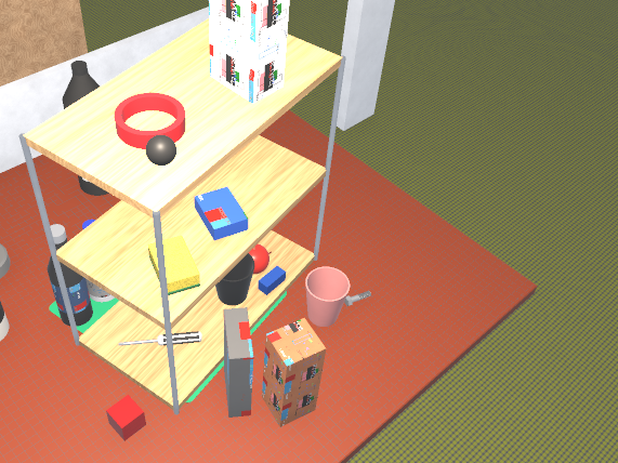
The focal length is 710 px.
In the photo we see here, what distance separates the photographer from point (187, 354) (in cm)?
128.2

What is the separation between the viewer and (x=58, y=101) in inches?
62.40

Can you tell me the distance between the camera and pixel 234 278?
1.39m

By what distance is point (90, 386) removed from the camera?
4.052ft

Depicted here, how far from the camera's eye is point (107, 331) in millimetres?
1300

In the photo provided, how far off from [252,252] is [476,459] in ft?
3.40

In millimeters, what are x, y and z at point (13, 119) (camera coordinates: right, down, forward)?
(-645, -245, 1526)

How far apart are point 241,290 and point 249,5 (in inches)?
22.67

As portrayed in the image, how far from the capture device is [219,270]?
1.11m

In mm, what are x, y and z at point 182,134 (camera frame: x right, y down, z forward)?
(-173, -133, 964)

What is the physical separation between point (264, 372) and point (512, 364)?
50.32 inches

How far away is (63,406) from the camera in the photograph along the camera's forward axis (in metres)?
1.21

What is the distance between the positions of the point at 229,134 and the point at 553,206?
2.07m

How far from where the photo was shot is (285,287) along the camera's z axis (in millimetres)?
1409

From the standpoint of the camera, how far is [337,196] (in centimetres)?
162.3

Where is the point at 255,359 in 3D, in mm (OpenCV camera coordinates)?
(-98, 237, 1304)
